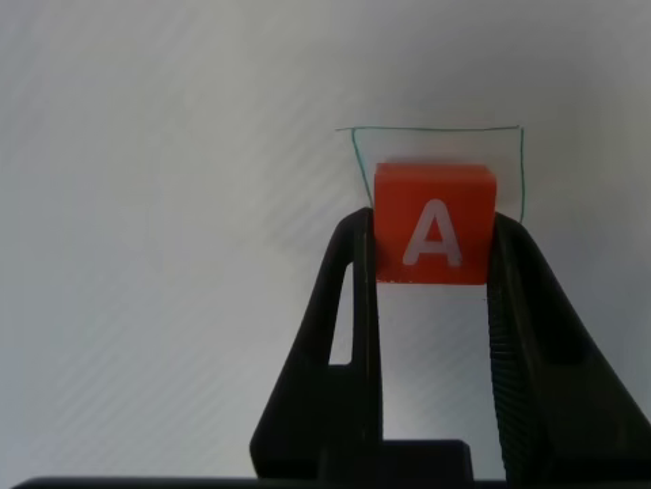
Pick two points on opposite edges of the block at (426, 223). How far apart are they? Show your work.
Real size ≈ 3.0 cm
Endpoints: (375, 223), (492, 223)
Apparent size = 492 - 375 = 117 px
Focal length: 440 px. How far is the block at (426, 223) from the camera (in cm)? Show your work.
Distance from the camera = focal length * real size / apparent size = 440 * 3.0 / 117 = 11.3 cm
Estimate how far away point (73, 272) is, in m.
0.141
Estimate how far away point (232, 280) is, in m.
0.142
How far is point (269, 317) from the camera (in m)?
0.146
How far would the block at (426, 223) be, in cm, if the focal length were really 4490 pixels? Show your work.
Distance from the camera = focal length * real size / apparent size = 4490 * 3.0 / 117 = 115.1 cm
